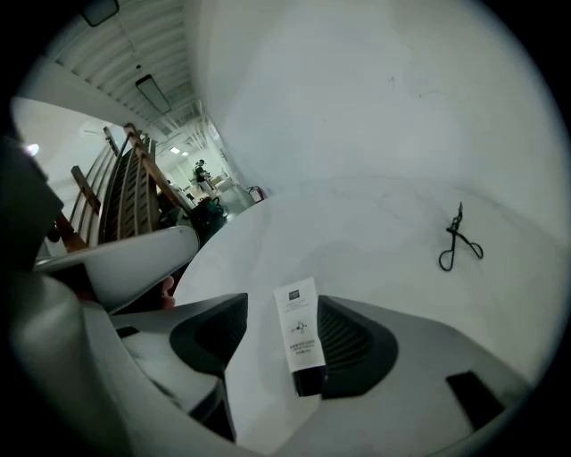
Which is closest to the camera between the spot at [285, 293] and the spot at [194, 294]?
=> spot at [285, 293]
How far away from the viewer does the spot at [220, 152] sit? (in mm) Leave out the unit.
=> 2325
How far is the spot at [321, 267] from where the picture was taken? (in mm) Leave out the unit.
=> 170
